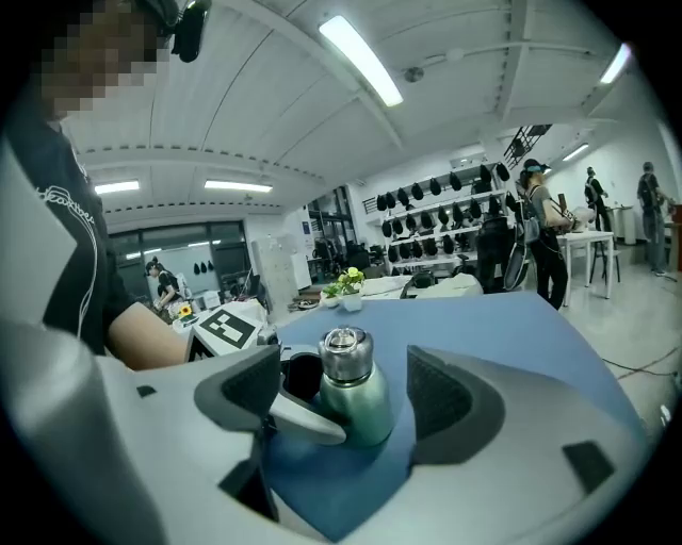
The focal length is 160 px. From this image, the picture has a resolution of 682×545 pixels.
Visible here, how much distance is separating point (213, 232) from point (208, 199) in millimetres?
909

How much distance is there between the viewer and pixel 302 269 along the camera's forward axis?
460.7 centimetres

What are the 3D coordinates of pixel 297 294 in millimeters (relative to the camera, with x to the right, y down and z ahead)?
(-1185, 654, 4366)

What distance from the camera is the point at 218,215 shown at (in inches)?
128.08

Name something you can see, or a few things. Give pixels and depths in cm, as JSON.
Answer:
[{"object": "bottle", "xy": [359, 402], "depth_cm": 12.2}]

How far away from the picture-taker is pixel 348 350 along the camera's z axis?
0.125m

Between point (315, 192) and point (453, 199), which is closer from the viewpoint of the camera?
point (453, 199)

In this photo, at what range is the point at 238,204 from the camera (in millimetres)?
3581

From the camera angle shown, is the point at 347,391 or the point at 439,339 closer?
the point at 347,391

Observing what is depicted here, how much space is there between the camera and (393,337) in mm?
344

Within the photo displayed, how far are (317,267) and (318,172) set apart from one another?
311.5 cm

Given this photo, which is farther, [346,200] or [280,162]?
[346,200]

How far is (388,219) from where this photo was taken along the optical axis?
237.0 centimetres

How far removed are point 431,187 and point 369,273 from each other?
1.680 m

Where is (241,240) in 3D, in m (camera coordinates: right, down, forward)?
(-2.713, -0.847, 3.967)

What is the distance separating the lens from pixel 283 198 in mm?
4040

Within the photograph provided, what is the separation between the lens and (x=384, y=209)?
93.64 inches

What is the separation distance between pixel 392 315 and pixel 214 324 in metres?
0.441
